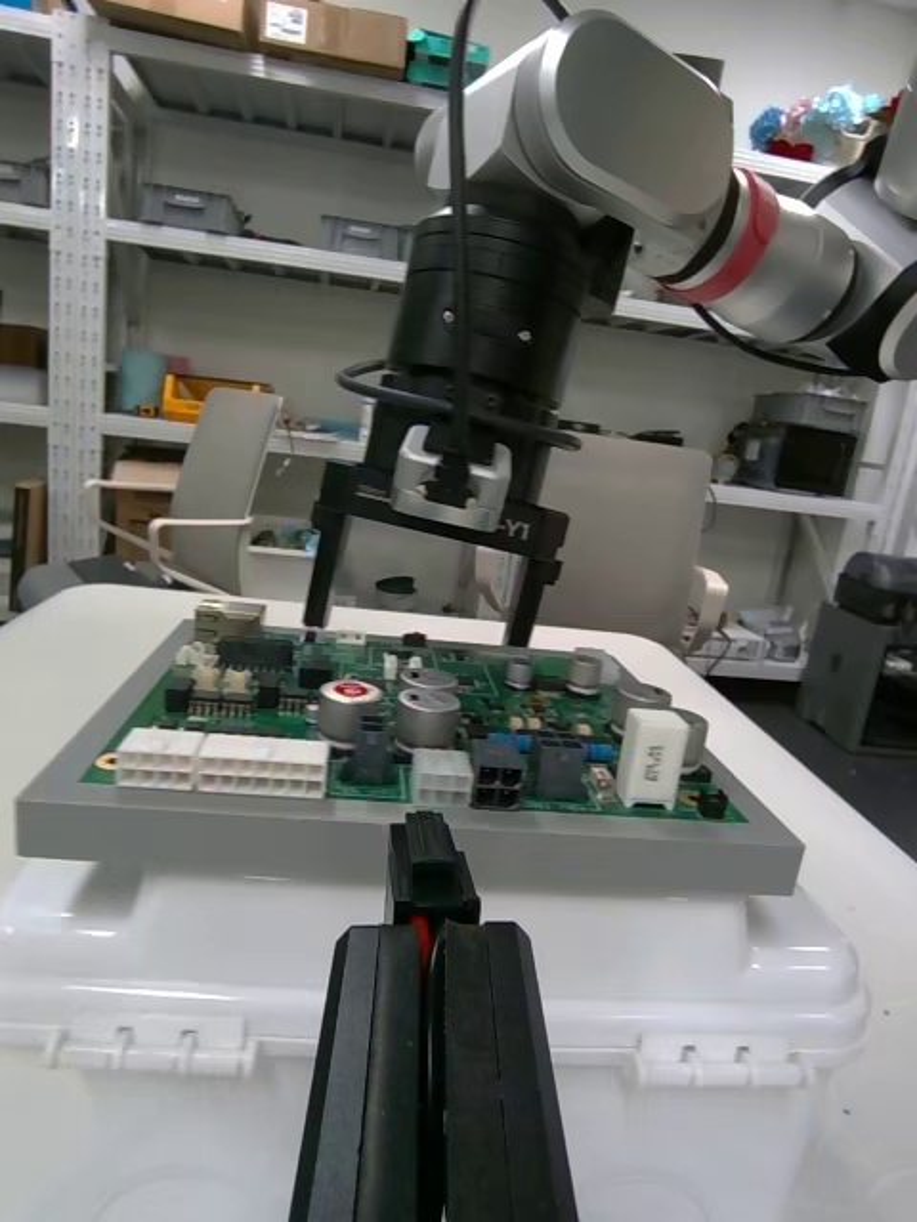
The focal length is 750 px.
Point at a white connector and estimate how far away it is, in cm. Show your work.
Pixel: (430, 778)
Opposite edges: (411, 777), (472, 777)
Span in the image = 472 − 411 = 61 px
Actual span ≈ 1.6 cm
Distance = focal length × actual span ÷ span in the image = 750 × 1.6 ÷ 61 = 19.7 cm
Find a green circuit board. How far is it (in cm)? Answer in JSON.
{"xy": [486, 697], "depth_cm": 26.2}
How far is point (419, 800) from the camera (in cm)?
19.3
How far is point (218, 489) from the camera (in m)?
1.799
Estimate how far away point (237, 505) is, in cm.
171.6
